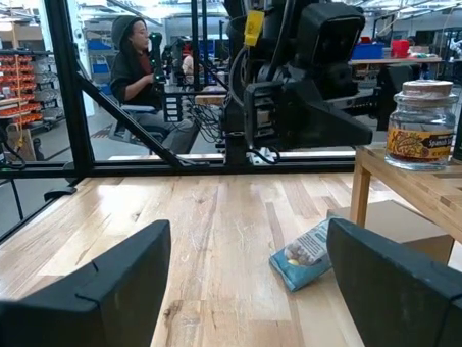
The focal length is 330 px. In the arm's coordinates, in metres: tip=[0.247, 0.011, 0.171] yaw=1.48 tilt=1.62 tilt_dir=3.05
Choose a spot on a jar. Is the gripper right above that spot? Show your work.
Jar: pixel (421, 118)
Where the gripper would land: below the image
Error right in the image ~ 0.131 m
Error up in the image ~ 0.135 m
Image right, in the arm's axes = (cos(yaw), sin(yaw)) = (cos(1.48), sin(1.48)) = (0.091, 0.996)
Image up, in the arm's axes = (-sin(yaw), cos(yaw)) = (-0.996, 0.091)
Move = error right * image right + error up * image up = 0.131 * (0.091, 0.996) + 0.135 * (-0.996, 0.091) = (-0.123, 0.143) m
New position = tip + move = (0.247, 0.011) + (-0.123, 0.143) = (0.124, 0.154) m
Length of the move = sqrt((-0.123)**2 + 0.143**2) = 0.189 m
Lined up (within 0.02 m)? 0.189 >= 0.02, so no
